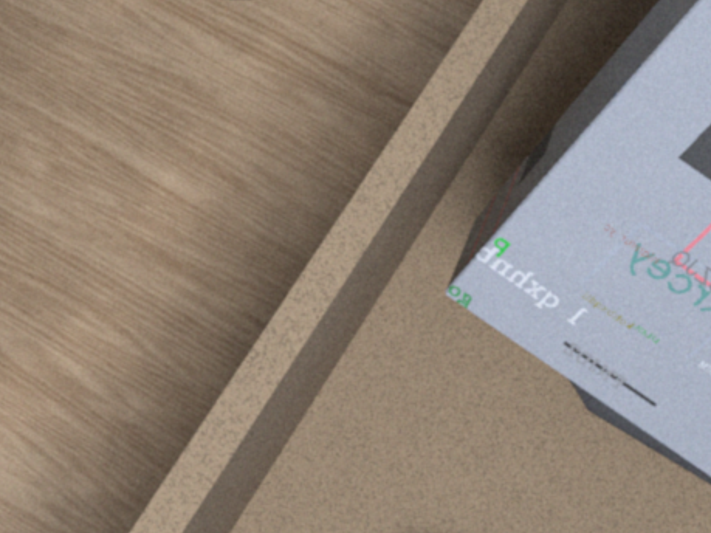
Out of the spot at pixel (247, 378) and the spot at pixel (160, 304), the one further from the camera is the spot at pixel (160, 304).
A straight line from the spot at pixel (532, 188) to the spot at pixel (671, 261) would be 5.4 centimetres long.
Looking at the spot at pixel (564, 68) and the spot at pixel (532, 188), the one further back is the spot at pixel (564, 68).
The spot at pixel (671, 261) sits 41.4 centimetres from the camera.
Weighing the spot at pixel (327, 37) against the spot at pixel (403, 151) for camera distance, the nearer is the spot at pixel (403, 151).
